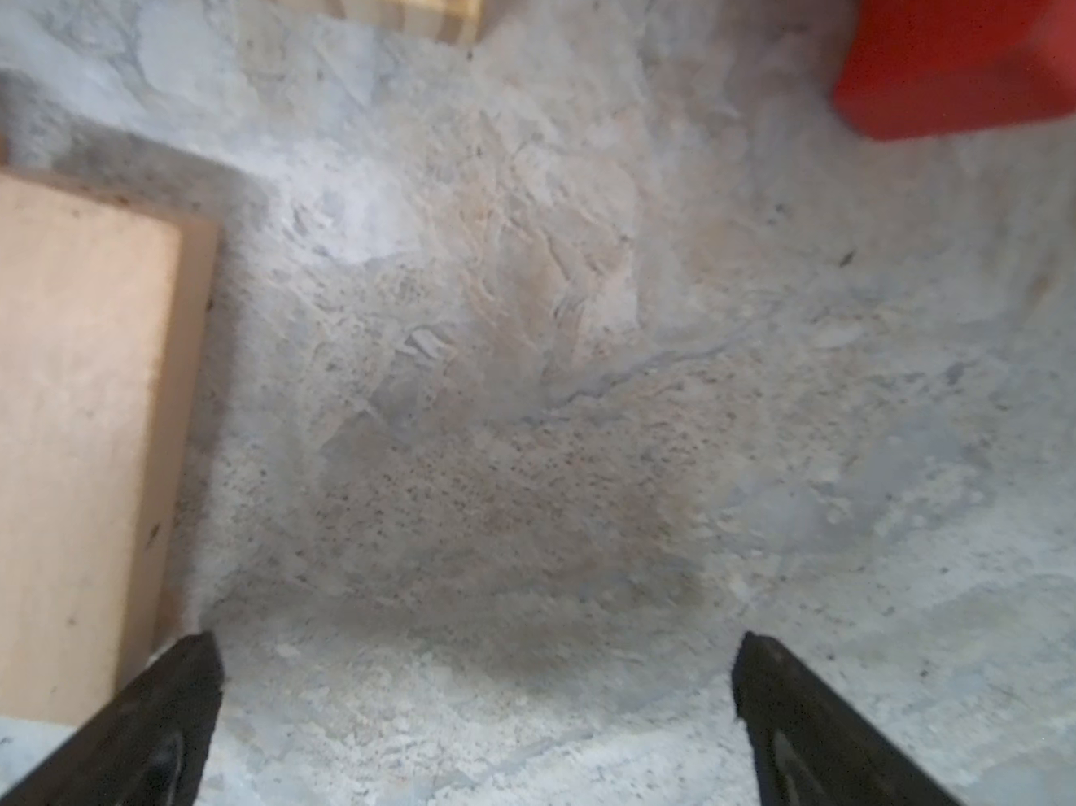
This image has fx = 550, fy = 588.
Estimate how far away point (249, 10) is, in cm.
7.4
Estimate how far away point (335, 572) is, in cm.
9.7
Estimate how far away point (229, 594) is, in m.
0.10
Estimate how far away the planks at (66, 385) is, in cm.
7.8
